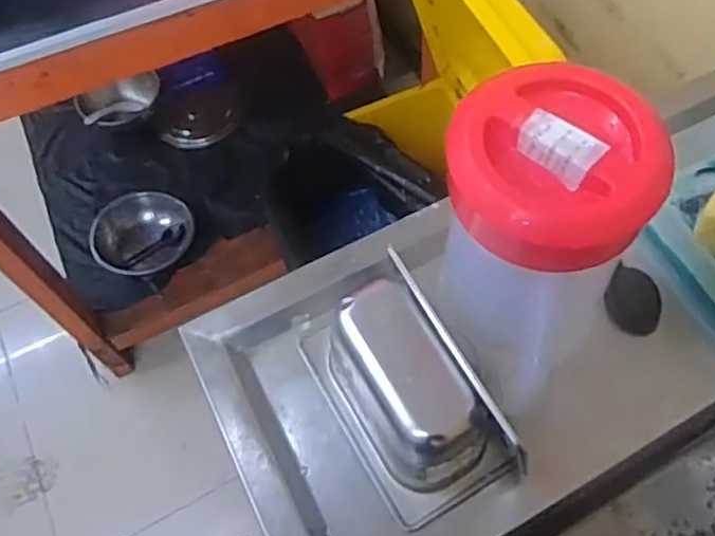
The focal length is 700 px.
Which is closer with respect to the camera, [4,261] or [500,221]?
[500,221]

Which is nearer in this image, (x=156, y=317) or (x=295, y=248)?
(x=295, y=248)

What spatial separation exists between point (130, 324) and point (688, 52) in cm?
112.2

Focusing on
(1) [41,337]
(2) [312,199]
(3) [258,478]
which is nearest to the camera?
(3) [258,478]

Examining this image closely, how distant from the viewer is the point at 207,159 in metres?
1.562

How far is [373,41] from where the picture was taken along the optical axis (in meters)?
1.486

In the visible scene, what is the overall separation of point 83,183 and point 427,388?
126.9cm

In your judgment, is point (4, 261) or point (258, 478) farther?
point (4, 261)

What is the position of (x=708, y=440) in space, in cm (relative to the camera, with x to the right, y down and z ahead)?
(41.4, 20.3, 81.9)

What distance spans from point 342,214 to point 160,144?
58.9 centimetres

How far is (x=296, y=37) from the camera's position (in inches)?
60.27

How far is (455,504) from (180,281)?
1.047m

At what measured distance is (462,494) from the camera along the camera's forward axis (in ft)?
1.778

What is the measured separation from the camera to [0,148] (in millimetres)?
1600

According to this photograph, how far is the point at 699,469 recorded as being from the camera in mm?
814

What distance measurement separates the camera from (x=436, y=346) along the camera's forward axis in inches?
19.65

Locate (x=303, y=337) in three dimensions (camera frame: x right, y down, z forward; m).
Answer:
(-0.046, 0.059, 0.603)

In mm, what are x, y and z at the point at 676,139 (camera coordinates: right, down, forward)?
(310, -125, 657)

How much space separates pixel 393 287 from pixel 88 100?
126.6 cm

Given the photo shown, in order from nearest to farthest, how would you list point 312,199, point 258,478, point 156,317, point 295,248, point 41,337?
1. point 258,478
2. point 295,248
3. point 312,199
4. point 156,317
5. point 41,337

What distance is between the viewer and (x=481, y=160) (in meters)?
0.389

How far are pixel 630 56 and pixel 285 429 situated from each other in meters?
0.820

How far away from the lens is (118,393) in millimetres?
1499
